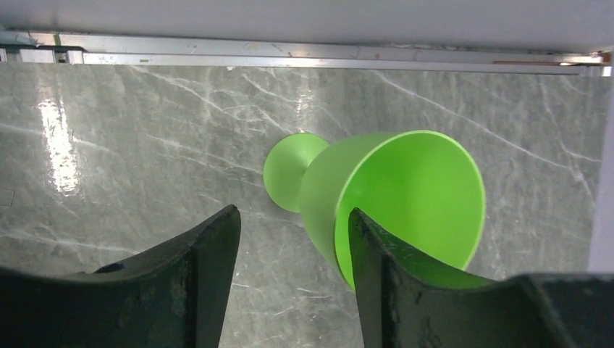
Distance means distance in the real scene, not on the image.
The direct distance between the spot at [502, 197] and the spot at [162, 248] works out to 41 cm.
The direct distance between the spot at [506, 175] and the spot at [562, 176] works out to 10 cm.
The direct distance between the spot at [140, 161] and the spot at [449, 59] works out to 32 cm.
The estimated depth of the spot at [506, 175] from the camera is 38 cm.
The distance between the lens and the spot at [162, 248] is 9 cm.
